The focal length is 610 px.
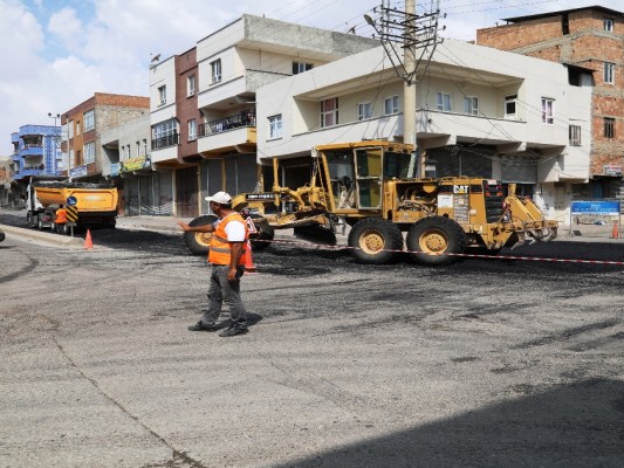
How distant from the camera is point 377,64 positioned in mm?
25972

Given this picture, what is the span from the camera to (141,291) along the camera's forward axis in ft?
35.2

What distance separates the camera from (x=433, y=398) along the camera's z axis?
4.94m

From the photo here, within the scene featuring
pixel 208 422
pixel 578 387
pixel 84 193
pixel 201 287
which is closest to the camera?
pixel 208 422

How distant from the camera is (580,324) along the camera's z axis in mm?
7820

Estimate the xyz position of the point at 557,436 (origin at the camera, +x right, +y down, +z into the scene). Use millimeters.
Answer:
(1655, 1367, 4140)

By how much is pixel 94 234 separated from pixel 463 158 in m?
17.3

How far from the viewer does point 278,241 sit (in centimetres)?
1824

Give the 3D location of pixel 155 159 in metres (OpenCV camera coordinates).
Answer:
(-10.97, -5.20, 42.83)

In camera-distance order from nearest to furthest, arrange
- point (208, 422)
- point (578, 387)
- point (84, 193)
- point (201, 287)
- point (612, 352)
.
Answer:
point (208, 422)
point (578, 387)
point (612, 352)
point (201, 287)
point (84, 193)

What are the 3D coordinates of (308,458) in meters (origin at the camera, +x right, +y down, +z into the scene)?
(-0.02, 1.38, 3.78)

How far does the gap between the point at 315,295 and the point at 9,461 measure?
684cm

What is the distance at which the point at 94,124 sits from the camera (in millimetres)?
55650

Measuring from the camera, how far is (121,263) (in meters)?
15.3

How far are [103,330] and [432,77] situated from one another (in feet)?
75.4

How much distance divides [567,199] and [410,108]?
56.6 feet

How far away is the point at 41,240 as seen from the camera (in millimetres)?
23291

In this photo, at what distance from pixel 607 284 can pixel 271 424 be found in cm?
885

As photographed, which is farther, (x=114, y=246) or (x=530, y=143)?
(x=530, y=143)

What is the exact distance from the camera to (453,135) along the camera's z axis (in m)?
26.3

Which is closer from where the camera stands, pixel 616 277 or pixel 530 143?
pixel 616 277

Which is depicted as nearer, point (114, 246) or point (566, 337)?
point (566, 337)

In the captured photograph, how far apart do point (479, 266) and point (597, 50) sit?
976 inches
